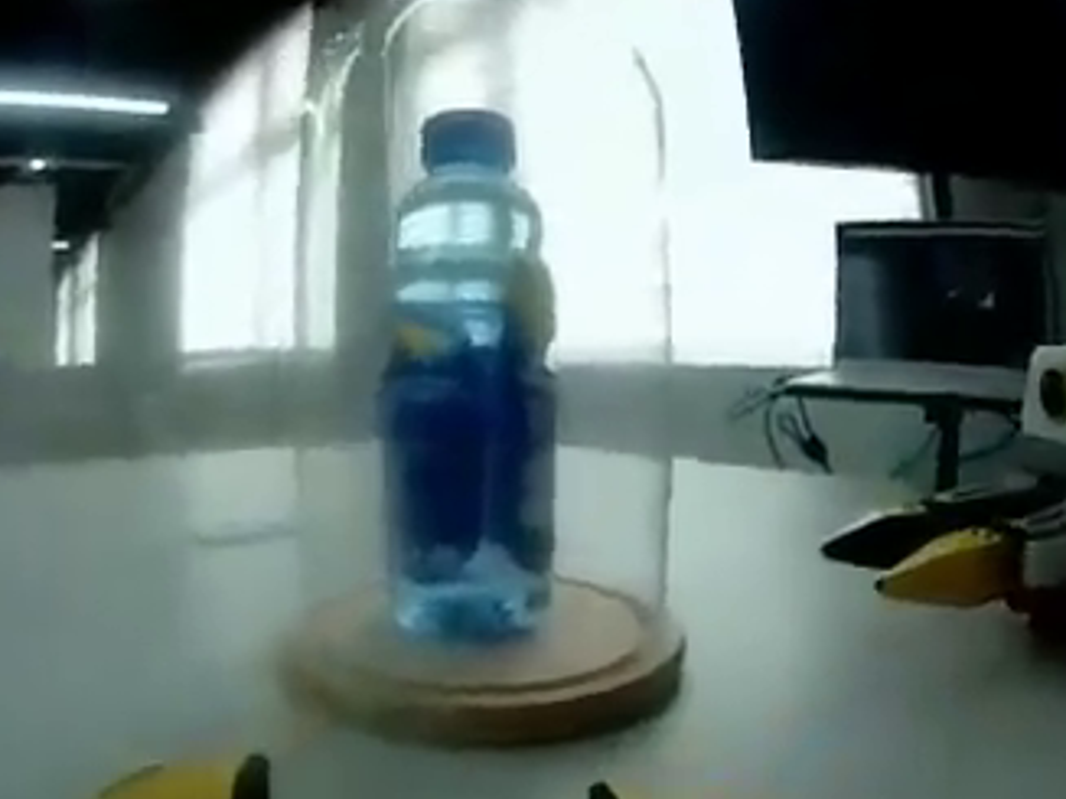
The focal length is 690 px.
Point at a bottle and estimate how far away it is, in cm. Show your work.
Position in the image: (471, 376)
Opposite edges: (383, 376), (552, 376)
Apparent size = 552 - 383 = 169 px
Physical size ≈ 6.5 cm
Distance from the camera = focal length * physical size / apparent size = 690 * 6.5 / 169 = 26.5 cm
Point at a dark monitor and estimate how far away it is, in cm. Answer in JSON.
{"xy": [881, 60], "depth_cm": 74.8}
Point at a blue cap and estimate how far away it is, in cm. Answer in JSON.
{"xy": [471, 138], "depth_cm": 25.0}
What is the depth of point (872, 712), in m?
0.217
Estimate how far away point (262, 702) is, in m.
0.246
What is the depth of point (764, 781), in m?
0.184
